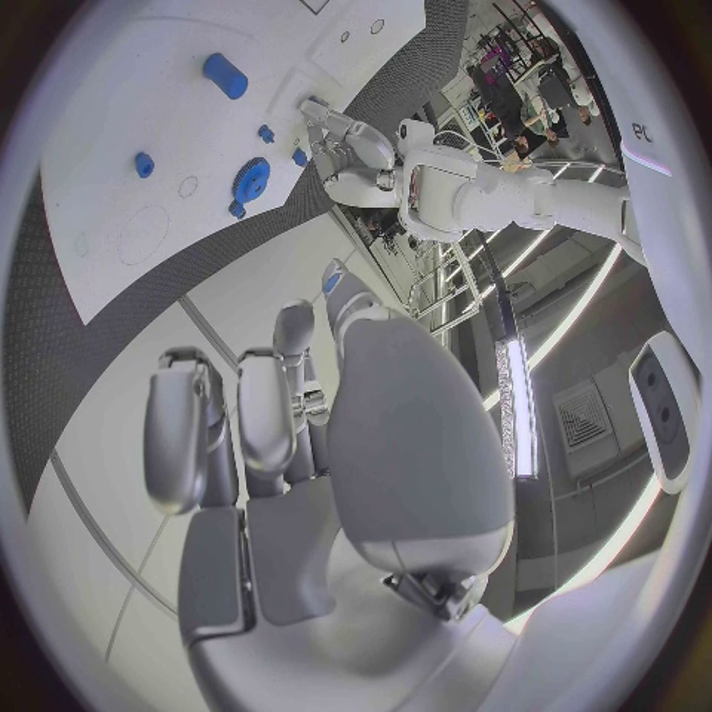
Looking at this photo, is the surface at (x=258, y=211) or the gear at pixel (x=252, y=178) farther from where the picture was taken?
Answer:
surface at (x=258, y=211)
